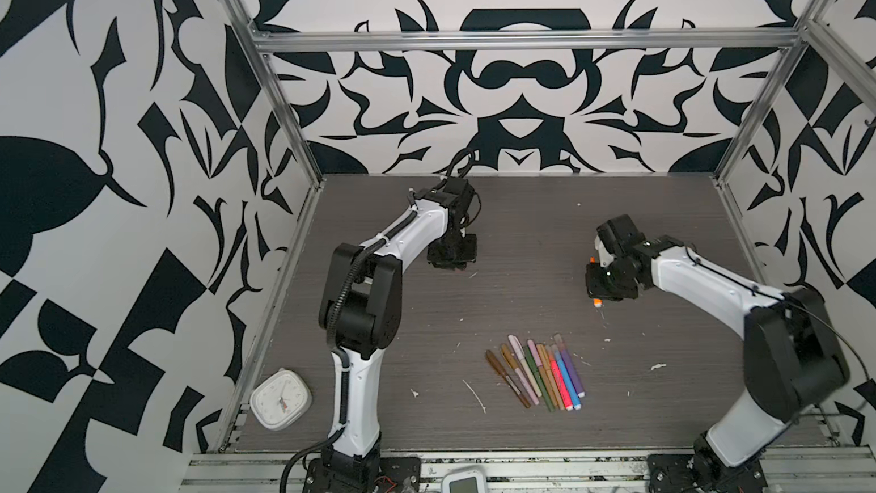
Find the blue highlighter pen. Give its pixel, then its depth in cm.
(576, 405), 82.4 cm
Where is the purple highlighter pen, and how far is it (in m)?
(561, 345), 0.898 m
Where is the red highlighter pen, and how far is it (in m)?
(551, 358), 0.882 m
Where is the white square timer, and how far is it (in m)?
(281, 400), 0.808 m
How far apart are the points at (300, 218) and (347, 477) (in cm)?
75.7
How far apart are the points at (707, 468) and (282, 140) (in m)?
1.16
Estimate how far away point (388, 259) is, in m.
0.58
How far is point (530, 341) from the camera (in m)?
0.91
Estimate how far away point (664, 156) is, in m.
1.24
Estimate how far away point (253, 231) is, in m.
1.00
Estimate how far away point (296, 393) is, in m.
0.82
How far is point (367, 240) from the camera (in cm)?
59.7
